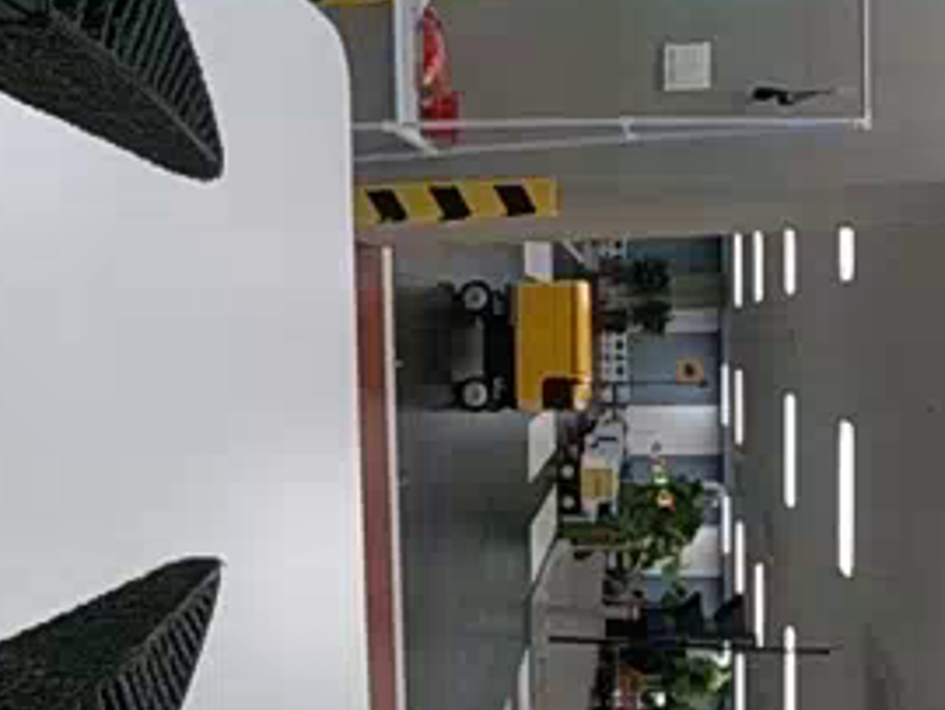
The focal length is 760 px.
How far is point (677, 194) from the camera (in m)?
2.116
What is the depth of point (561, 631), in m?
7.060
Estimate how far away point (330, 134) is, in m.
0.586
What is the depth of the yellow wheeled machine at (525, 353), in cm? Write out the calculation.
Physical size ≈ 71.5 cm
Endpoints: (525, 285), (525, 410)
Size in pixels = 410 - 285 = 125 px
Depth = focal length · physical size / size in pixels = 760 · 71.5 / 125 = 434.7 cm
